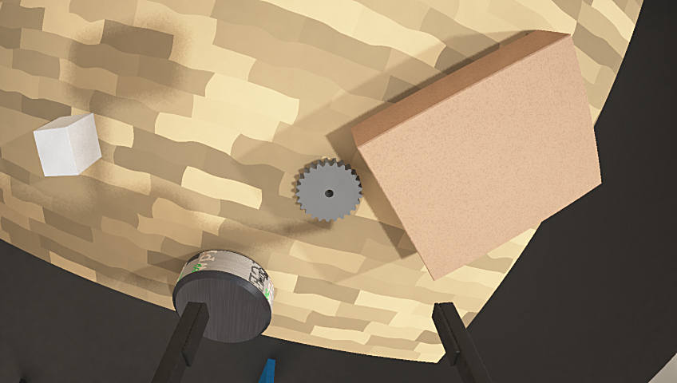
> What's the left-right separation from the fingertips to the cube @ (68, 145)? Roughly is fine.
Looks like 174 mm to the left.
> Tell me whether the box @ (485, 150) is left or right of the end effector.
Looks like right.
> Along the hand's own axes, what displacement gets it to the gear @ (326, 180)? Roughly is fine.
The gear @ (326, 180) is 5 mm to the right, 28 mm up and 106 mm forward.
> Where does the point at (54, 7) sit, left or right, with respect to the gripper?
Left for the point at (54, 7).
> What is the separation between the fingertips and the point at (495, 195)? Roughly is fine.
144 mm from the fingertips.
> What side-to-side motion aligns the claw with the can @ (227, 294)? Roughly is fine.
74 mm to the left or so.
> What's the left-right separation from the fingertips to the point at (141, 165)? Roughly is fine.
137 mm to the left to line up with the point at (141, 165).
